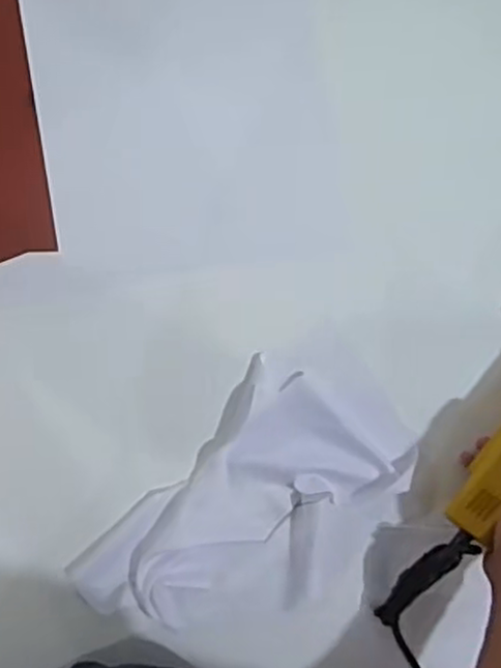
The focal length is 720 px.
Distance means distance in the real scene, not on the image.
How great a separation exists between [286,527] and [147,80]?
0.411m

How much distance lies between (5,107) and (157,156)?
0.143 m

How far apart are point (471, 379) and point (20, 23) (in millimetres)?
503

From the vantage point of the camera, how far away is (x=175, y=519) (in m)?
0.608

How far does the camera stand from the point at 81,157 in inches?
24.61

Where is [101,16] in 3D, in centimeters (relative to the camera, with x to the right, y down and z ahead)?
(-13.3, -28.1, 63.2)

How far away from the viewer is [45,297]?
0.618 meters

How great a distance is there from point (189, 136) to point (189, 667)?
0.467m

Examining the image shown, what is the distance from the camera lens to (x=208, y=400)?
2.075ft

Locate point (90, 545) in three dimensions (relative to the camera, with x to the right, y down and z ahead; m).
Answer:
(-0.142, 0.187, 0.614)

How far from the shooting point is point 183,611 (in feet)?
2.001

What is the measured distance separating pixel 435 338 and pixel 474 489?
0.132 m

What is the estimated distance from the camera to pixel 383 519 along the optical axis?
24.89 inches

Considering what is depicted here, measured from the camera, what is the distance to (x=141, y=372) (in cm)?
63.1

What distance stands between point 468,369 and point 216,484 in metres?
0.238

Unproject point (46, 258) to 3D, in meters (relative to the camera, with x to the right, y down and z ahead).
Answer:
(-0.182, -0.067, 0.619)

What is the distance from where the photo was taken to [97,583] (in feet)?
1.994

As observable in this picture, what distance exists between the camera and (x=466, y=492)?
1.999ft
